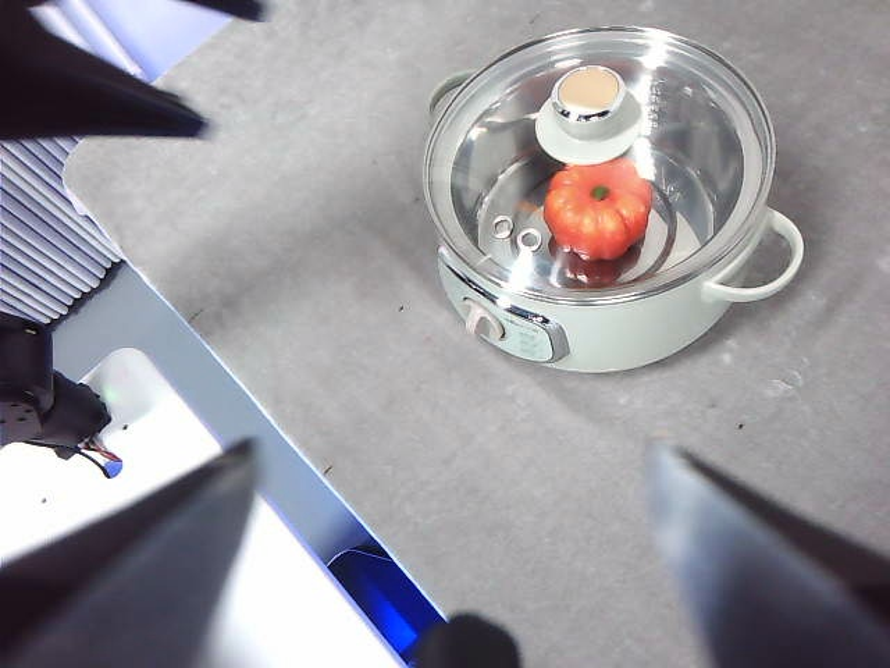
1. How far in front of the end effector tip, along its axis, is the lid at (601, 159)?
About 30.9 cm.
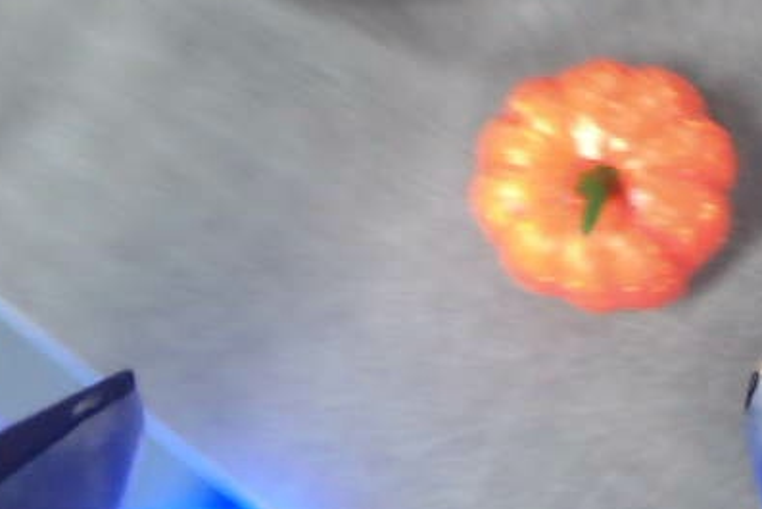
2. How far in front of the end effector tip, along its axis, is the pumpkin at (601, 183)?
About 12.5 cm.
